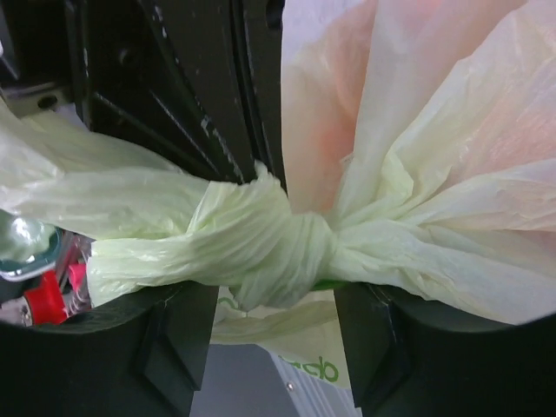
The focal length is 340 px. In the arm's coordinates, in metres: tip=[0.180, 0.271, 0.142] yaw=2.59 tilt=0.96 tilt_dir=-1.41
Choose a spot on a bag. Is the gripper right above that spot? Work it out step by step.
Bag: at (440, 213)
Where the gripper would land: (269, 250)
Error right in the image ≈ 0.064 m
Error up in the image ≈ 0.023 m
Image right, in the arm's axes = (cos(yaw), sin(yaw)) = (cos(2.59), sin(2.59)) = (-0.852, 0.524)
Image up, in the arm's axes = (-sin(yaw), cos(yaw)) = (-0.524, -0.852)
Move = error right · image right + error up · image up = 0.064 · (-0.852, 0.524) + 0.023 · (-0.524, -0.852) = (-0.067, 0.014) m
New position = tip + move = (0.180, 0.271) + (-0.067, 0.014) = (0.113, 0.285) m
Distance to move = √((-0.067)² + 0.014²) = 0.068 m
Lined up (within 0.02 m)? 0.068 ≥ 0.02, so no
